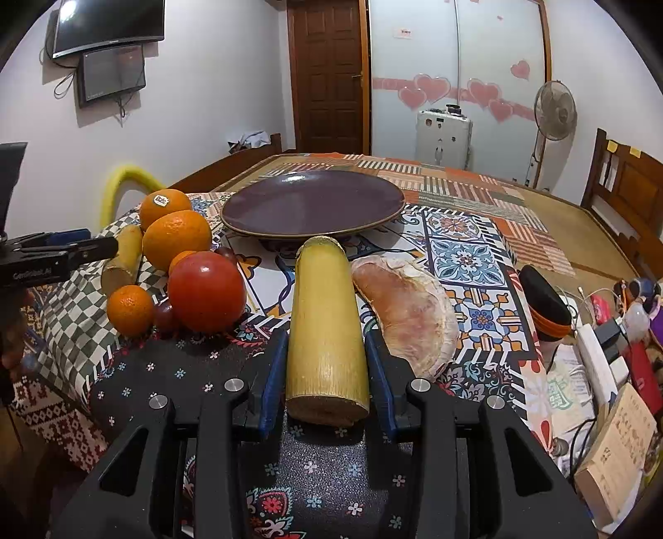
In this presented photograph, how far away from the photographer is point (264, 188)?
1.022 ft

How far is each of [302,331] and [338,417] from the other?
0.04 metres

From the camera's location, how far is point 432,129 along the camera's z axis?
4.555 feet

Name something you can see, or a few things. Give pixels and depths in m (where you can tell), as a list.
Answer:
- pomelo wedge [408,311]: 0.141 m
- purple plate [313,203]: 0.286 m
- book [617,452]

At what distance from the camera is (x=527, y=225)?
2.149ft

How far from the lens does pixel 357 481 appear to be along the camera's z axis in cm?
8.2

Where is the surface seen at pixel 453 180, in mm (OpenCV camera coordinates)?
(560, -407, 953)

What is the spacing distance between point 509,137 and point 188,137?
7.828ft

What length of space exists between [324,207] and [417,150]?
1623 mm

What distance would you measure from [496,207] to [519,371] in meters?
0.87

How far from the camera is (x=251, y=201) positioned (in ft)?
0.94

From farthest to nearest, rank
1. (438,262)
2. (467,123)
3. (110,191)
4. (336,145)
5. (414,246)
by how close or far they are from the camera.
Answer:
(336,145) → (467,123) → (110,191) → (414,246) → (438,262)

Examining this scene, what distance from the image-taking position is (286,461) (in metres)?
0.09

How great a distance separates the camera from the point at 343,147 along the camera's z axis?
2.56 metres

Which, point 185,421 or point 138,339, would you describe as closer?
point 185,421

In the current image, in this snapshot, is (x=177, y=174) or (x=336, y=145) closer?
(x=177, y=174)

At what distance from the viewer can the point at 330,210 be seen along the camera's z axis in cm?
26.8

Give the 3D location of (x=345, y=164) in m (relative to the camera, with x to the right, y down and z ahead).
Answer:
(0.101, -0.514, 1.112)
